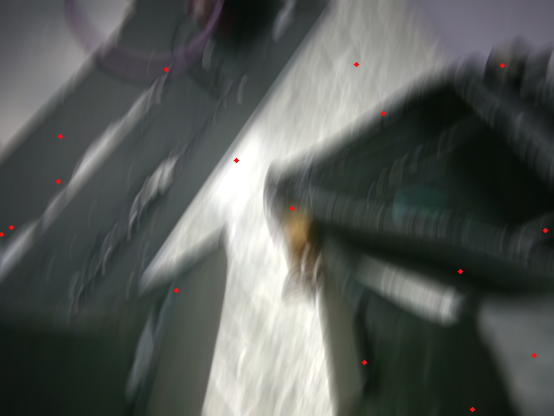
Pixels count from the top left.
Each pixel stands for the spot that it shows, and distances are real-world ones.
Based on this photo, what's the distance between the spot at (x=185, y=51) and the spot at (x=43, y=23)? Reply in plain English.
Approximately 12.3 cm.
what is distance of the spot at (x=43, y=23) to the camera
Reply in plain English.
The spot at (x=43, y=23) sits about 29.7 cm away.
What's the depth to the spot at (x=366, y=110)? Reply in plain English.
The camera is 49.2 cm from the spot at (x=366, y=110).
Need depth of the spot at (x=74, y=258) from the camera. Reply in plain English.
Looks like 29.7 cm.
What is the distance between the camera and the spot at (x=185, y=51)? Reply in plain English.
About 35.5 cm from the camera.
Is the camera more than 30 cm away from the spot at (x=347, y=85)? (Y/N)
Y
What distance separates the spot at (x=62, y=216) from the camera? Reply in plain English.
Roughly 29.4 cm.
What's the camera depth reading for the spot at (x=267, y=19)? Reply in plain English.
37.7 cm from the camera.
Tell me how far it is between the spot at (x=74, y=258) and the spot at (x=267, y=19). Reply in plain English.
The distance is about 31.3 cm.
